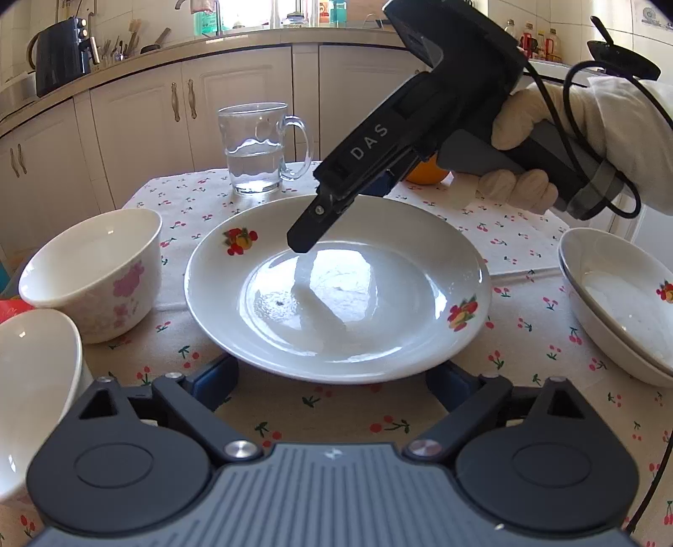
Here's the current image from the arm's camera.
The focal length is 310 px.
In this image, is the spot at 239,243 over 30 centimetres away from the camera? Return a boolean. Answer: false
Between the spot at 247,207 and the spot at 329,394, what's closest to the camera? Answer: spot at 329,394
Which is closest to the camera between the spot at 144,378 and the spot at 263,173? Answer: spot at 144,378
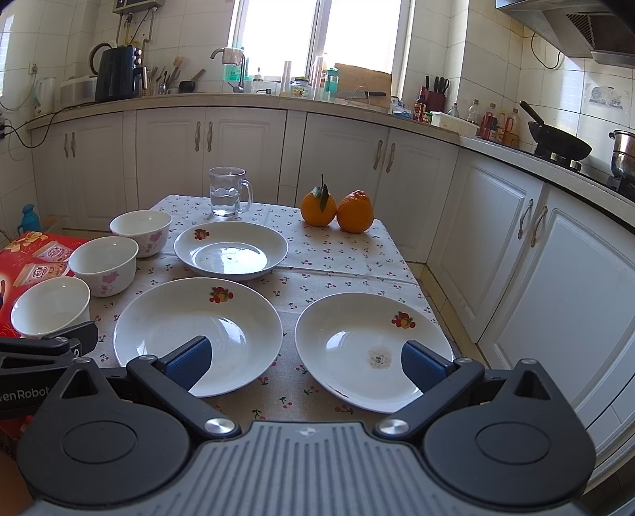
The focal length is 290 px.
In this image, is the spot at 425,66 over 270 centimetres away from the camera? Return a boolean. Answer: false
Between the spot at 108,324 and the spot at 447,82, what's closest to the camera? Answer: spot at 108,324
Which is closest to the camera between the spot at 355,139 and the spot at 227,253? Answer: spot at 227,253
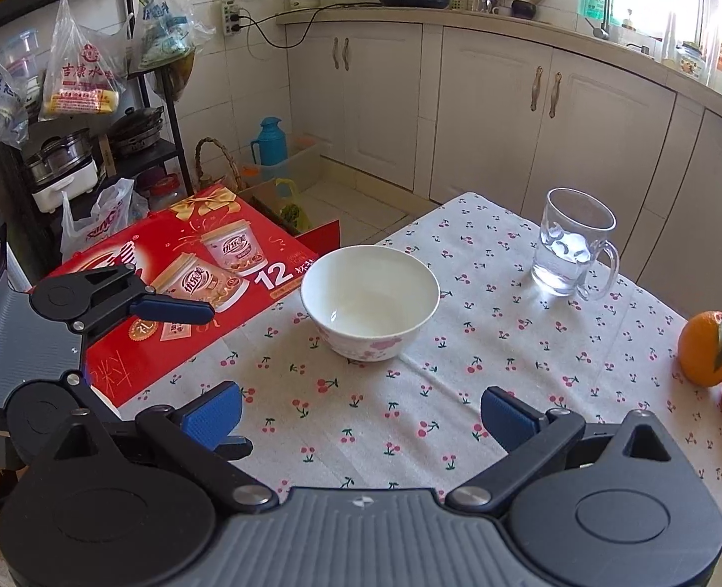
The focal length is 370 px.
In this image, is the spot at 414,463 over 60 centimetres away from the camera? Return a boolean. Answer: false
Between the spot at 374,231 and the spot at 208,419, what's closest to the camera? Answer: spot at 208,419
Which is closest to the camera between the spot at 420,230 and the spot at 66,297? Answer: spot at 66,297
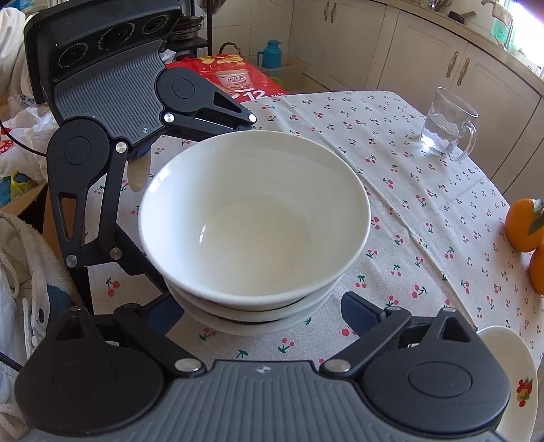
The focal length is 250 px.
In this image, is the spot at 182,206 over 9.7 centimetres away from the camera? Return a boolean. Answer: true
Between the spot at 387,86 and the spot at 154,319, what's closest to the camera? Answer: spot at 154,319
